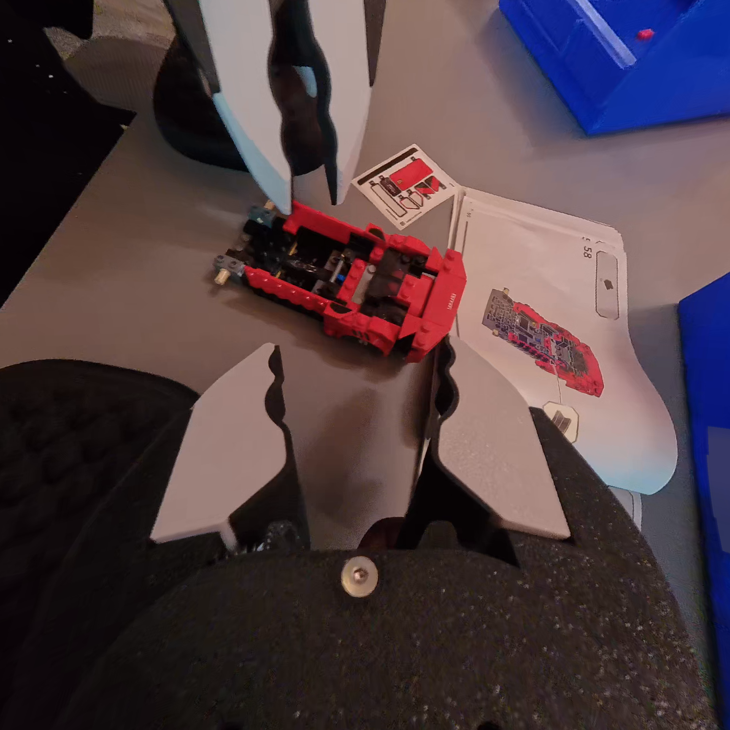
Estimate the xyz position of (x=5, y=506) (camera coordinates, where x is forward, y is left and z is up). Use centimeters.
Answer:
(12.3, 14.4, -5.7)

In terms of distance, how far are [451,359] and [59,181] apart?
0.850ft

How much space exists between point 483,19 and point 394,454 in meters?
0.423

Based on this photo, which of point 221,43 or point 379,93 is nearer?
point 221,43

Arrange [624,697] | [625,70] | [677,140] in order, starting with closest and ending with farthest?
1. [624,697]
2. [625,70]
3. [677,140]

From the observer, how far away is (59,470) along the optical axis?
130 millimetres

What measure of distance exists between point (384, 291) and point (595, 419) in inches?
5.08

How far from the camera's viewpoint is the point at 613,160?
0.261m

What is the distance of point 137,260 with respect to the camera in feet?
0.597

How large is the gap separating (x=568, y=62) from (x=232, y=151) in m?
0.277

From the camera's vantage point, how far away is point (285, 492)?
71 millimetres

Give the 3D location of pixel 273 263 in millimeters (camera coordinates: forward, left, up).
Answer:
(181, 54, 60)

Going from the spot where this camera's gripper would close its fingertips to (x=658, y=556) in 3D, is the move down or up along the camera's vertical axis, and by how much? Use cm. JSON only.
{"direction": "down", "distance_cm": 11.3}

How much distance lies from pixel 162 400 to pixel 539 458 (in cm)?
15.6

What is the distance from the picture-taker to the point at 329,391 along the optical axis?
0.173 metres

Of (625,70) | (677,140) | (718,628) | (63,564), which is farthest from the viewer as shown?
(677,140)

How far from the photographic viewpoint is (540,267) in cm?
21.4

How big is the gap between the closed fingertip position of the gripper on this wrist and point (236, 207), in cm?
13.8

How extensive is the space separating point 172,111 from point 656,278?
356 millimetres

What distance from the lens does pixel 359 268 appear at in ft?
0.600

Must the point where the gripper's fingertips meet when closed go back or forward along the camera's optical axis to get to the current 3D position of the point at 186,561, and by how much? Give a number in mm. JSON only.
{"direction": "back", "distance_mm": 89}

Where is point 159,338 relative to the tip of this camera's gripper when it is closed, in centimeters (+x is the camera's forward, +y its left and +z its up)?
(2.6, 11.2, 0.5)

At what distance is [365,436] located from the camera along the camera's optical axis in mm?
168

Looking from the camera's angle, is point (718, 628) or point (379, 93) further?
point (379, 93)

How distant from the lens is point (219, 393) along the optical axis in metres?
0.095

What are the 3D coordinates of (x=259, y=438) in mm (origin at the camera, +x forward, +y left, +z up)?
(80, 27, -19)

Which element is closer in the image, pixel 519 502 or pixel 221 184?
pixel 519 502
